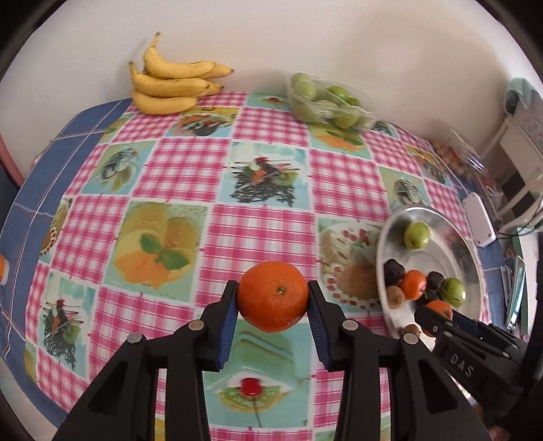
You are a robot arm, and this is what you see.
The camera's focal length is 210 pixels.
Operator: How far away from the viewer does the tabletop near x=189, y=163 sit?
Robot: Approximately 0.271 m
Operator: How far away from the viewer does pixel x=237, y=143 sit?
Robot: Approximately 0.297 m
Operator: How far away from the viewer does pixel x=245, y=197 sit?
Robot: Approximately 0.253 m
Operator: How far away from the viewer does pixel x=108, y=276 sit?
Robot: Approximately 0.182 m
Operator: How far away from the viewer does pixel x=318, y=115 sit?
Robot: Approximately 0.322 m
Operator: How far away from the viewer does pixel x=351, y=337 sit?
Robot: Approximately 0.065 m
